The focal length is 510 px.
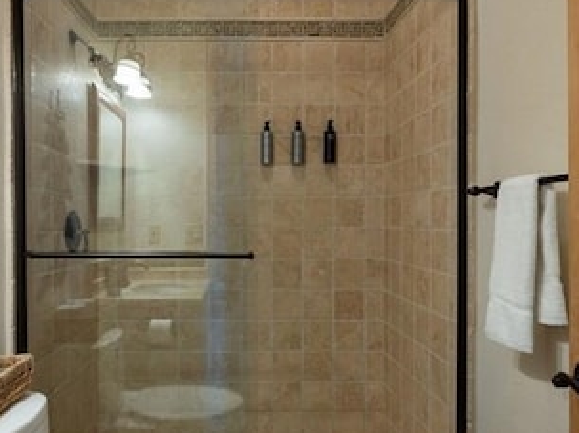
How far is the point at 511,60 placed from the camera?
4.86ft

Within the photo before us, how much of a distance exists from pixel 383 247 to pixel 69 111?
1565 mm

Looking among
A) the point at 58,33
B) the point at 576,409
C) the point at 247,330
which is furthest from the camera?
the point at 247,330

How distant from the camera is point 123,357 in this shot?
2.12m

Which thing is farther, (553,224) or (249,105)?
(249,105)

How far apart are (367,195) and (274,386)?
105 cm

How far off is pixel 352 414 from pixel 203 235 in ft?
4.02

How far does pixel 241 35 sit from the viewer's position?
2169 millimetres

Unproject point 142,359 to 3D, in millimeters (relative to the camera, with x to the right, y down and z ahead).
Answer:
(-638, 615, 2123)

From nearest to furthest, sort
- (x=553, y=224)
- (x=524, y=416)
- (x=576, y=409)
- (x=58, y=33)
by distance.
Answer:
(x=576, y=409) → (x=553, y=224) → (x=524, y=416) → (x=58, y=33)

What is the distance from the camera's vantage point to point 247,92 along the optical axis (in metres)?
2.25

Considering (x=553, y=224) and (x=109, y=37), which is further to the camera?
(x=109, y=37)

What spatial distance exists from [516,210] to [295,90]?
1527mm

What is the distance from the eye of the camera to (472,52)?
1.73 m

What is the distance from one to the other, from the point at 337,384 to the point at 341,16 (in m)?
1.82

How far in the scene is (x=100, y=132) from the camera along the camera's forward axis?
79.5 inches

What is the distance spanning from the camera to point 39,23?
170cm

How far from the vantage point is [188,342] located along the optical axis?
211cm

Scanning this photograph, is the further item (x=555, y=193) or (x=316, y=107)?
(x=316, y=107)

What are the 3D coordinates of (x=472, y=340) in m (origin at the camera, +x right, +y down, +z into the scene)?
(0.59, 0.41, 1.73)

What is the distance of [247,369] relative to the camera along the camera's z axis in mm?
2170

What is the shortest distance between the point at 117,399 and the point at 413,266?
4.46 ft

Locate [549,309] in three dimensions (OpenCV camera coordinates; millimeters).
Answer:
(568, 209, 1187)
